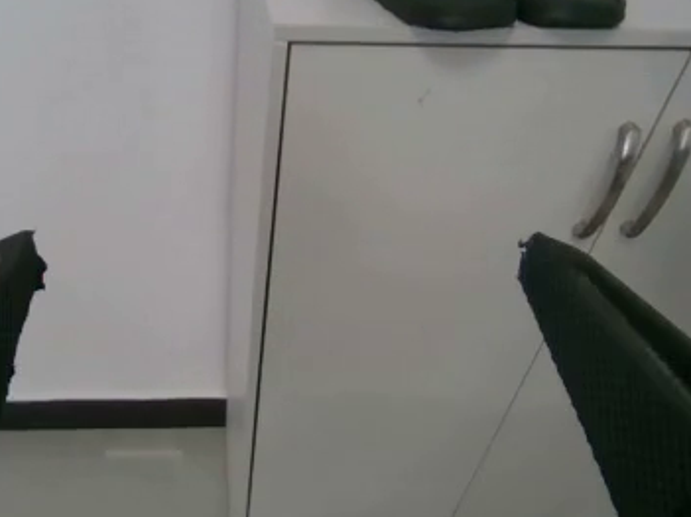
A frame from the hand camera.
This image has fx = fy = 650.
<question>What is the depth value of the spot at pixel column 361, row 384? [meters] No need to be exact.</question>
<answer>Estimated at 0.45 meters.</answer>
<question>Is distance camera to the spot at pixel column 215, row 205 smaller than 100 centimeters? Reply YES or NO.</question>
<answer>YES</answer>
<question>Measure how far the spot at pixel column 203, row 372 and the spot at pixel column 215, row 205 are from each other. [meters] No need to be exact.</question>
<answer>About 0.24 meters, straight-line.</answer>
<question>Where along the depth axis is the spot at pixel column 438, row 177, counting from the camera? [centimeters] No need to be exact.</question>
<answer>34 centimeters from the camera.</answer>
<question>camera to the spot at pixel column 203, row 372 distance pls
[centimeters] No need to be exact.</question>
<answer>72 centimeters from the camera.</answer>
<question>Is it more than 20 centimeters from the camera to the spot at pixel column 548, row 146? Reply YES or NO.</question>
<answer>YES</answer>
